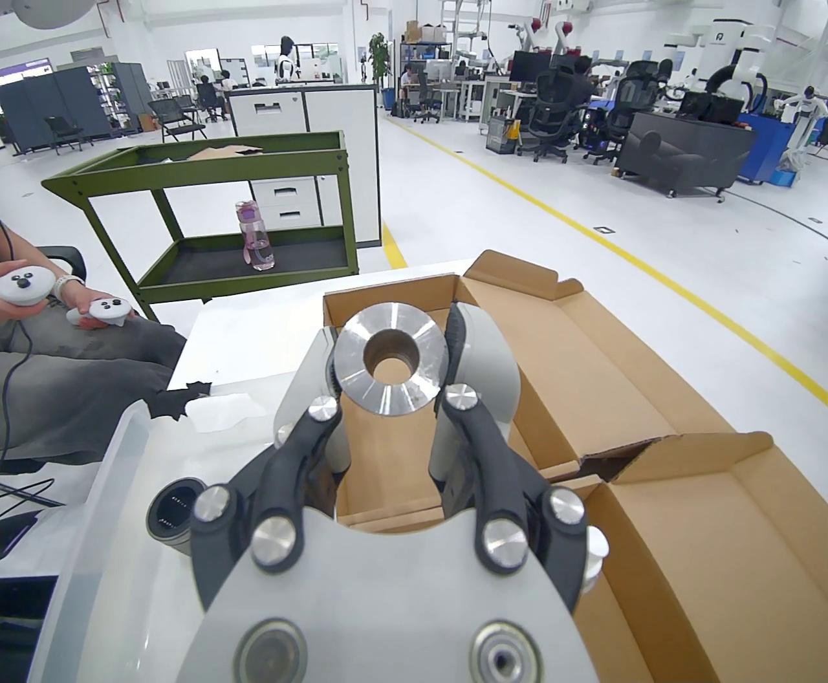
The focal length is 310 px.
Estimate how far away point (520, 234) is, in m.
2.094
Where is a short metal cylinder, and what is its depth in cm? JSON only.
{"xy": [398, 330], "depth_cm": 11.2}
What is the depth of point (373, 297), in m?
0.484
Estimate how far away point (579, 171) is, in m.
3.295
